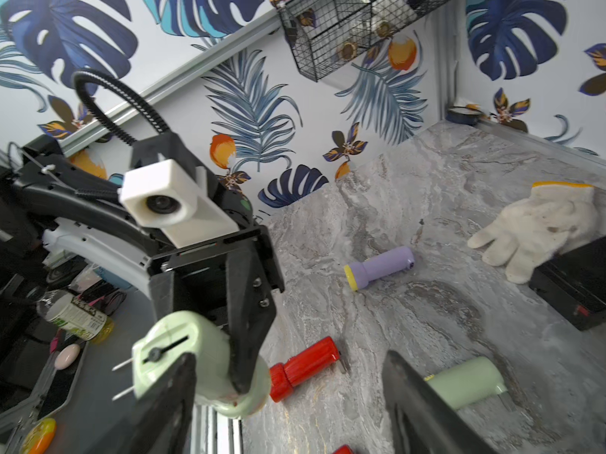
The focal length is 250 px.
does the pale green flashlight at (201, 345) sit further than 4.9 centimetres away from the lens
Yes

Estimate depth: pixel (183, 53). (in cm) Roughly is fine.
Around 52 centimetres

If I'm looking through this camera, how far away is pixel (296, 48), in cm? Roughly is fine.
Around 53 centimetres

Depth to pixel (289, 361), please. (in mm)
Around 400 millimetres

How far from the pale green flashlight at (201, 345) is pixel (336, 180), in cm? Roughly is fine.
Around 73 centimetres

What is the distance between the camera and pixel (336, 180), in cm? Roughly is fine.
Around 81 centimetres

